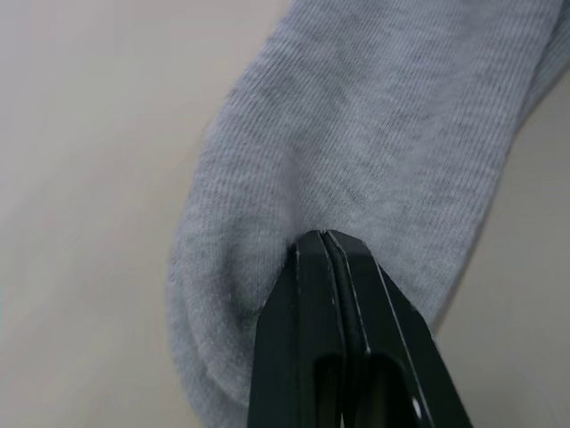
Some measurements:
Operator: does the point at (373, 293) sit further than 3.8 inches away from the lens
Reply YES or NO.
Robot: NO
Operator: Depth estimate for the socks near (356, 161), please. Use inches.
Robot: That's 3.7 inches.
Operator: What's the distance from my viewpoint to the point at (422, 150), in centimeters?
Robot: Approximately 9.2 centimeters.
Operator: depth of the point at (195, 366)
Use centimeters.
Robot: I'd say 7.8 centimeters.
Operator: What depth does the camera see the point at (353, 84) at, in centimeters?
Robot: Around 9.9 centimeters.
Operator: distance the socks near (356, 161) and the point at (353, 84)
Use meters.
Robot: About 0.023 meters, straight-line.
